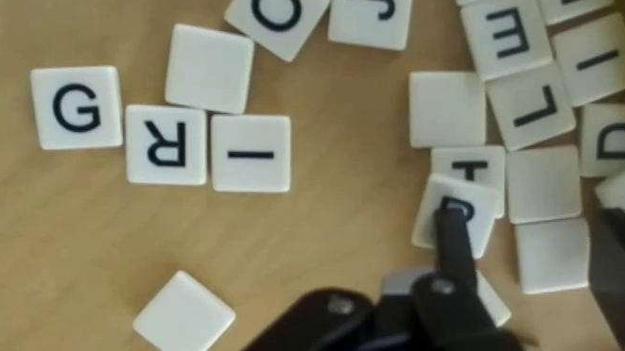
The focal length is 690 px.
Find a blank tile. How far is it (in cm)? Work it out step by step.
Pixel: (183, 320)
Edge pixels: (159, 349), (208, 291)
Span in pixels = √((208 - 159)² + (349 - 291)²) = 76 px
Real span ≈ 2.0 cm
Distance = focal length × real span / span in pixels = 690 × 2.0 / 76 = 18.2 cm
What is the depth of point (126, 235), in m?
0.175
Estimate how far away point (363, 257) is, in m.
0.182
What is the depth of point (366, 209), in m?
0.179
